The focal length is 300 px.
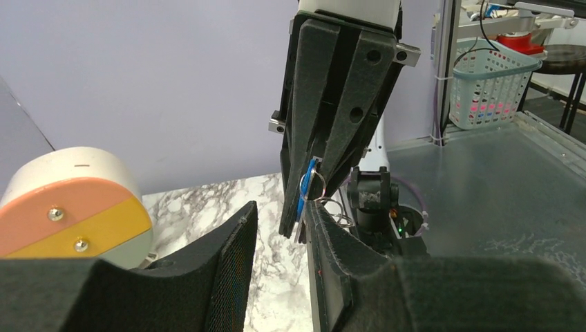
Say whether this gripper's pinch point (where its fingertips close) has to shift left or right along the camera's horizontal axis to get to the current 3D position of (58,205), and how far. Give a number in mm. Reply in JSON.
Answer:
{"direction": "left", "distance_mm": 382}

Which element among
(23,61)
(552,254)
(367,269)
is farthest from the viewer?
(23,61)

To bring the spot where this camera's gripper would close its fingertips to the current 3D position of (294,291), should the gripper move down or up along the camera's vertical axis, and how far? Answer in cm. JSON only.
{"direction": "down", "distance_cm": 19.7}

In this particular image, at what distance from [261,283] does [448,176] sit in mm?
488

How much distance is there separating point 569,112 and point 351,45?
6.859ft

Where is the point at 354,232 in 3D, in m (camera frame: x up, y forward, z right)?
(-0.129, 0.620, 0.121)

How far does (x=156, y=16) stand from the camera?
0.648 m

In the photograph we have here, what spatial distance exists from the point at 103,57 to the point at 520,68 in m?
0.999

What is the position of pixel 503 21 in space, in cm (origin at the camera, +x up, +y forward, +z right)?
(35.0, 70.1, 49.2)

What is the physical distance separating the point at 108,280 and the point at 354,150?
18.6 centimetres

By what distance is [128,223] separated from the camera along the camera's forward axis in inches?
22.05

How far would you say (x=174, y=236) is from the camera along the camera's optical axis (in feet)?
2.292

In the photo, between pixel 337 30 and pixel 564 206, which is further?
pixel 564 206

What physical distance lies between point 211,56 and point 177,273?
726 mm

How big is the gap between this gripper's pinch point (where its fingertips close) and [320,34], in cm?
9.4

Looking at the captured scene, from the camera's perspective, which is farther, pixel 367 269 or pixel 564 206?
pixel 564 206

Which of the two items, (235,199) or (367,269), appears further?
(235,199)

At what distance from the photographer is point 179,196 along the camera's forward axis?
82.8 centimetres

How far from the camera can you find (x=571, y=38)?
4.955ft

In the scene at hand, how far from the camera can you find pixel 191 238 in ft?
2.240

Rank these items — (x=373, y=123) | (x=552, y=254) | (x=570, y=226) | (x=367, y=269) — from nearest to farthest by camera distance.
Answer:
1. (x=367, y=269)
2. (x=373, y=123)
3. (x=552, y=254)
4. (x=570, y=226)

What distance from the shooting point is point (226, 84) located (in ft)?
2.433

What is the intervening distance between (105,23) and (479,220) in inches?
35.00

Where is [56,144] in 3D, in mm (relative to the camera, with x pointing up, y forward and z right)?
(70, 809, -654)

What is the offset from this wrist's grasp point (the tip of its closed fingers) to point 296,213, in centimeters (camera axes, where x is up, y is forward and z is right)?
(-0.7, 2.7, 0.8)

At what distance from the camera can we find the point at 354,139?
20.2 centimetres

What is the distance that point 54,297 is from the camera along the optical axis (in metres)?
0.030
